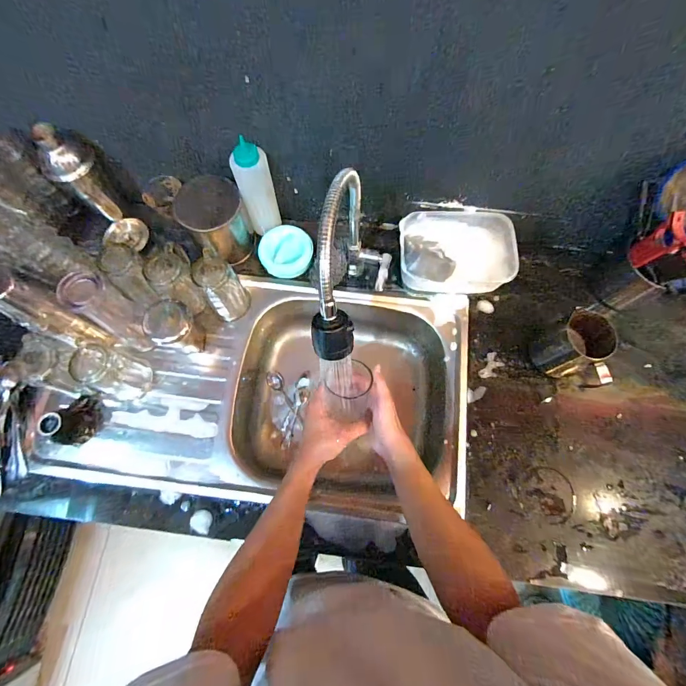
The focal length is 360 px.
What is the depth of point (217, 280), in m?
0.600
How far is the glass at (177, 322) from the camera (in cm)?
61.4
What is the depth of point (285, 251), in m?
0.671
